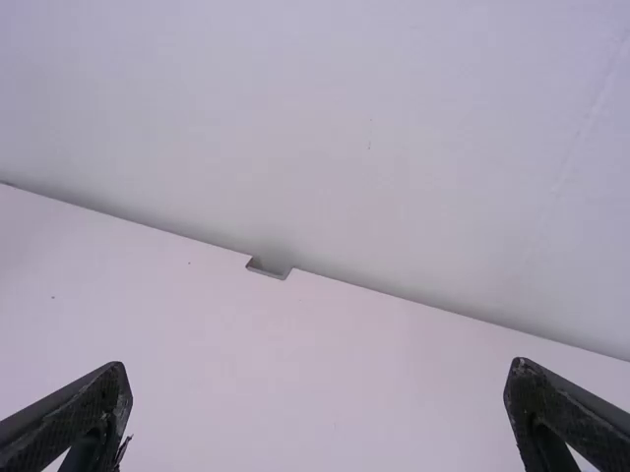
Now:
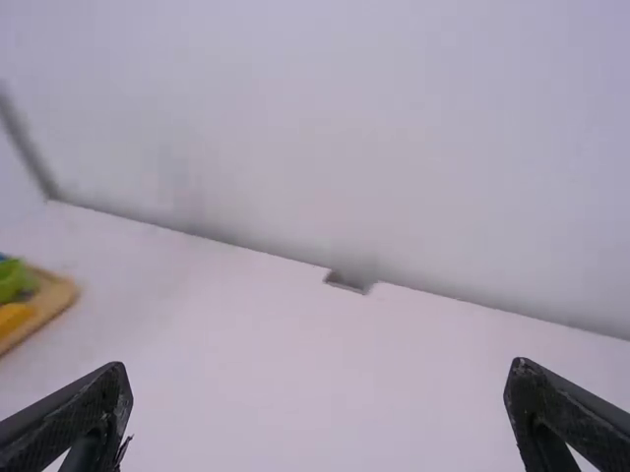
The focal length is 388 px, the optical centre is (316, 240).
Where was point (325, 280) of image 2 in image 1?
[246, 266]
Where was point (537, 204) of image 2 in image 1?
[429, 210]
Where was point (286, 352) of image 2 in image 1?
[208, 330]
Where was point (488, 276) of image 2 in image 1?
[388, 268]
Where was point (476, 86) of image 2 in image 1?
[388, 107]
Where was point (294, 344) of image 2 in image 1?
[216, 323]
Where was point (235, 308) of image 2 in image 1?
[157, 289]
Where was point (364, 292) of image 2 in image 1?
[284, 279]
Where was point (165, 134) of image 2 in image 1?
[89, 110]
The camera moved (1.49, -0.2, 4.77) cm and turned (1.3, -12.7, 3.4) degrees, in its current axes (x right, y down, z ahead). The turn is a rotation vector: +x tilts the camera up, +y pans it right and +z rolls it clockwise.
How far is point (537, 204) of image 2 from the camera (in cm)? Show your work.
Same point in image 1: (429, 210)
Lens distortion: small
Without the rotation = (429, 210) rotated by (-1.3, 12.7, -3.4) degrees = (528, 206)
Disparity in x = 528 - 537 = -9 px, too small to triangulate
Depth by eye ≈ 38.9 cm
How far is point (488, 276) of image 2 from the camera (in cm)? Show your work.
Same point in image 1: (388, 268)
Lens distortion: small
Without the rotation = (388, 268) rotated by (-1.3, 12.7, -3.4) degrees = (485, 272)
Disparity in y = 272 - 276 = -4 px, too small to triangulate
Depth by eye ≈ 46.3 cm
